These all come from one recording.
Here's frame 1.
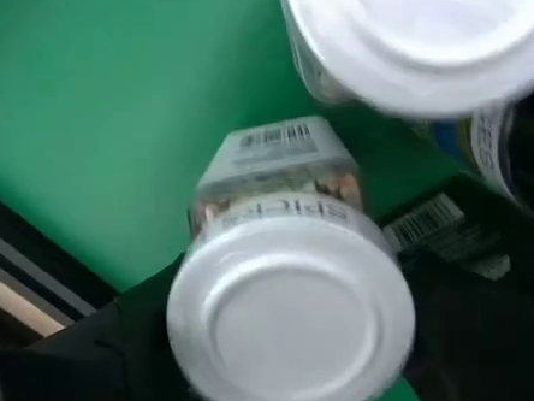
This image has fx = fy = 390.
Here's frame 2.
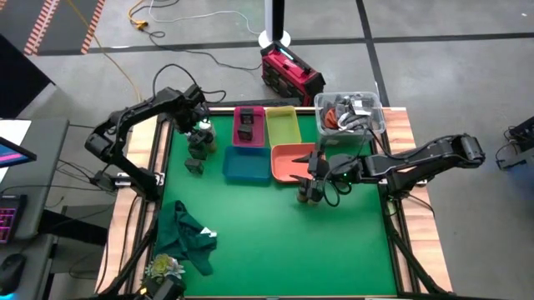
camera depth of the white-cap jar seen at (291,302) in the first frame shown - 7.2 cm.
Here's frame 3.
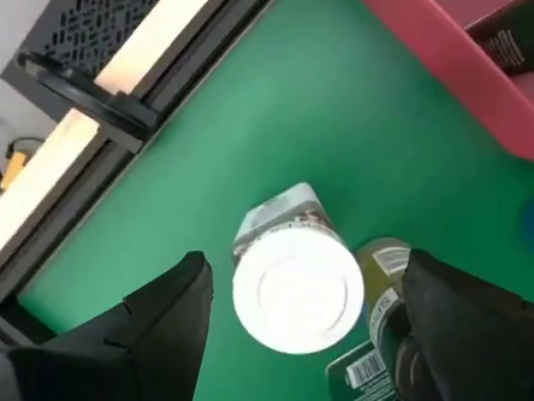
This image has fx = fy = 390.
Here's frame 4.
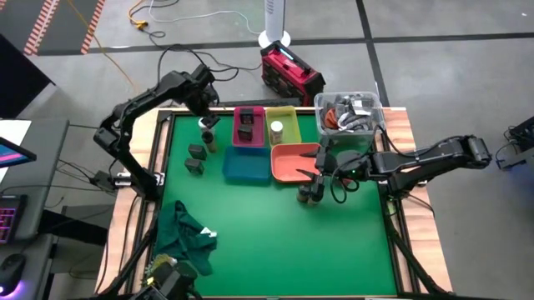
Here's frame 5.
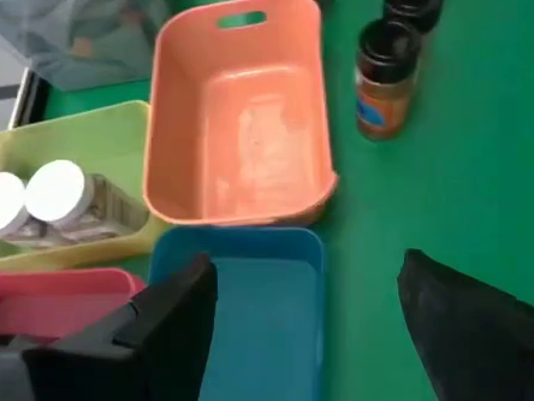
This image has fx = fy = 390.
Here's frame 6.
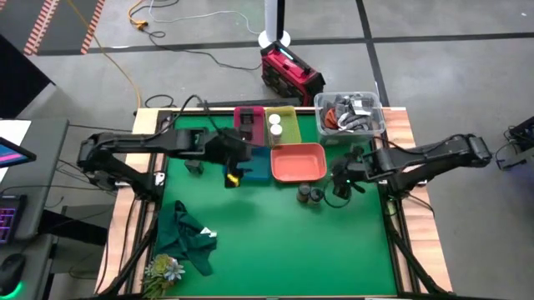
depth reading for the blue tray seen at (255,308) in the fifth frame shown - 33.2 cm.
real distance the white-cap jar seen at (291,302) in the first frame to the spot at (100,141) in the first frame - 14.2 cm.
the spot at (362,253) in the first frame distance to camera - 7.0 cm.
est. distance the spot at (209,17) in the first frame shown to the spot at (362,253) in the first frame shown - 12.8 cm.
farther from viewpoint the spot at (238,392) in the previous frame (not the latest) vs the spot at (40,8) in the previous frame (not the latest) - The spot at (40,8) in the previous frame (not the latest).
